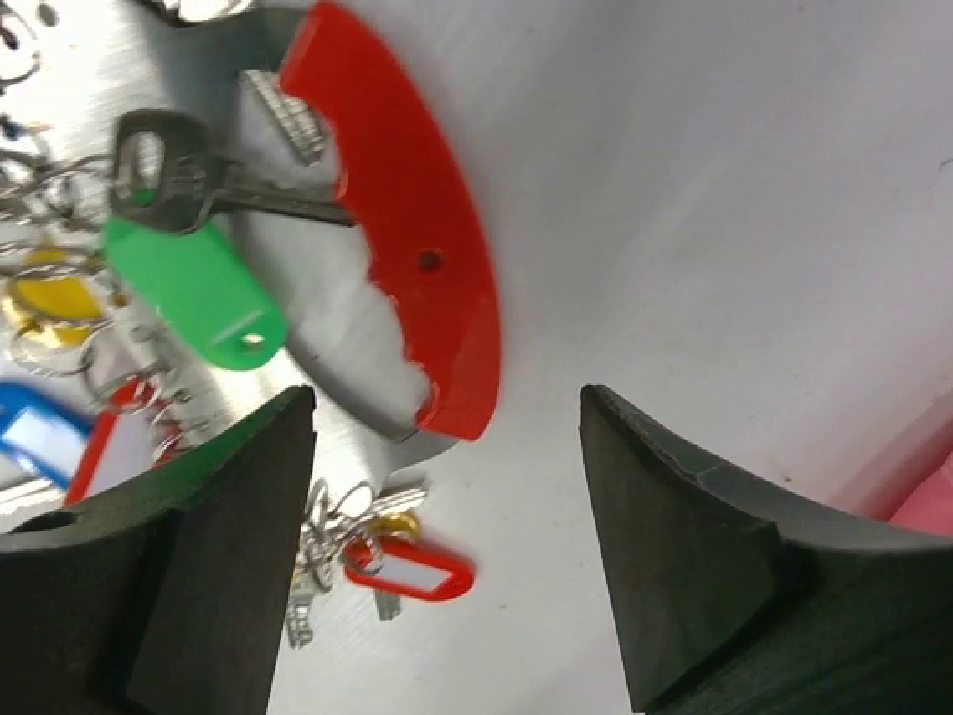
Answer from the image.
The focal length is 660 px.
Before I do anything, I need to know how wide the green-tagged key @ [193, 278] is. 2.2 centimeters
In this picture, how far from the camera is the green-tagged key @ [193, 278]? 14.3 centimeters
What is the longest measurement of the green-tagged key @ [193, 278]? 4.0 centimeters
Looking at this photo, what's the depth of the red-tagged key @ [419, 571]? 22.1 centimeters
